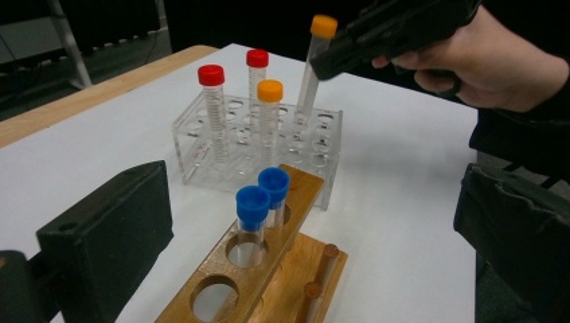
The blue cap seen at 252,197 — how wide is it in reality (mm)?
14 mm

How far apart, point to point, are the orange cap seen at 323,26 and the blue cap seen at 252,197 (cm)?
16.7 cm

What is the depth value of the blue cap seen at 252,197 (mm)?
143 mm

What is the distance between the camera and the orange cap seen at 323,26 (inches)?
9.4 in

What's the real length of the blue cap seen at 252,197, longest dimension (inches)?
0.9 in

